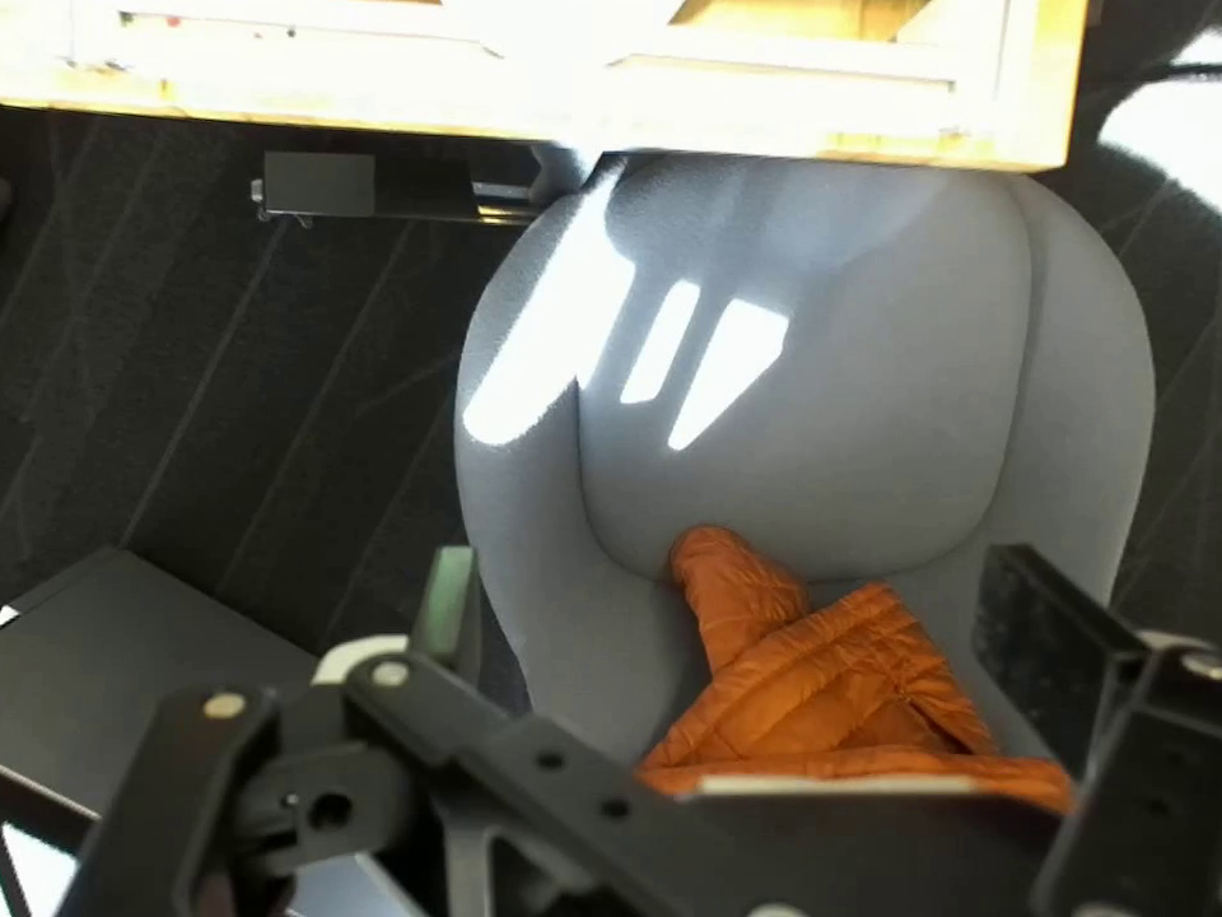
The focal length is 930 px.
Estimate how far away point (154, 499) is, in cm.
132.2
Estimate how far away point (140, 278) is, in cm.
126.6
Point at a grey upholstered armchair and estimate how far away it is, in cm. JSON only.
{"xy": [817, 383], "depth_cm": 94.1}
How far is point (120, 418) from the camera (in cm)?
129.9
